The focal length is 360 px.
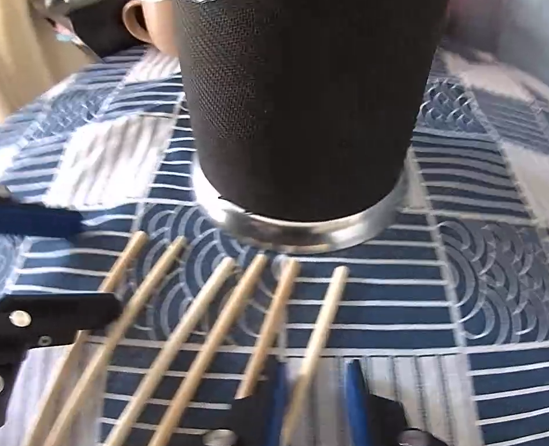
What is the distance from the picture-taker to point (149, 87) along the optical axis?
0.262m

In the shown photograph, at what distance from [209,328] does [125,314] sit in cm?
3.8

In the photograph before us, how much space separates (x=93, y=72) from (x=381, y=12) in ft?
1.024

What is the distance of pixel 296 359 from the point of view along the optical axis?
0.126 metres

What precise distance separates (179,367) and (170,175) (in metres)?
0.108

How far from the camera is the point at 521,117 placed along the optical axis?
9.40 inches

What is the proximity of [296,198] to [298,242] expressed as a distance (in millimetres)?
22

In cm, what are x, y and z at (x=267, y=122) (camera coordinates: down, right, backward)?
(-3.4, -0.3, -11.7)

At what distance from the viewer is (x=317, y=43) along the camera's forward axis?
0.303 feet

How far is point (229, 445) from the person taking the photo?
0.223 feet

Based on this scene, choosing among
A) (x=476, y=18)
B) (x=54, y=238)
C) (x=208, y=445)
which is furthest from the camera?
(x=476, y=18)

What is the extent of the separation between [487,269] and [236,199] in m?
0.122

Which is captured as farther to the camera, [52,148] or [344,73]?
[52,148]

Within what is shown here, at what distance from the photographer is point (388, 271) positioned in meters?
0.150

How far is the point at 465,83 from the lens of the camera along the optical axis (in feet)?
0.870

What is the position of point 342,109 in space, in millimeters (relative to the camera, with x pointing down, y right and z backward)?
(-38, 21, -112)

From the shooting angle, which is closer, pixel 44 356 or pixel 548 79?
pixel 44 356

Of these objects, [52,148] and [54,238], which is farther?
[52,148]

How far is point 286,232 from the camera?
156 millimetres

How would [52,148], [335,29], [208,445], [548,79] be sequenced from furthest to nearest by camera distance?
1. [548,79]
2. [52,148]
3. [335,29]
4. [208,445]

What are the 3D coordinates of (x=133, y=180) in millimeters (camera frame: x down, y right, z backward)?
(-26, -80, -192)

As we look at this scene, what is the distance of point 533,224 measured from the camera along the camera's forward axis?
167 mm

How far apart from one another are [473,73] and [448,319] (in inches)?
10.33
